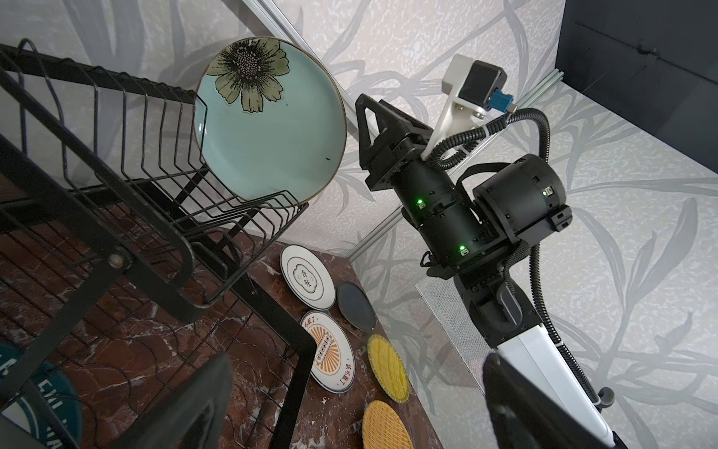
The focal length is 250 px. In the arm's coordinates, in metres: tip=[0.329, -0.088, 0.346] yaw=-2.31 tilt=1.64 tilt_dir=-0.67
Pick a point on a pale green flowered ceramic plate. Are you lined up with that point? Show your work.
Pale green flowered ceramic plate: at (269, 116)
Going straight down, the gripper lands: below the picture
Error right in the picture ≈ -0.145 m
Error up in the picture ≈ 0.297 m
Picture right, in the arm's axes = (cos(yaw), sin(yaw)) = (cos(-2.31), sin(-2.31)) = (-0.674, -0.739)
Picture up, in the arm's axes = (-sin(yaw), cos(yaw)) = (0.739, -0.674)
Move = error right × picture right + error up × picture up = -0.145 × (-0.674, -0.739) + 0.297 × (0.739, -0.674) = (0.317, -0.093) m
Goal = tip + move = (0.329, -0.088) + (0.317, -0.093) = (0.646, -0.181) m
Length of the move = √(0.317² + (-0.093)²) = 0.330 m
Lined up (within 0.02 m)? 0.330 ≥ 0.02, so no
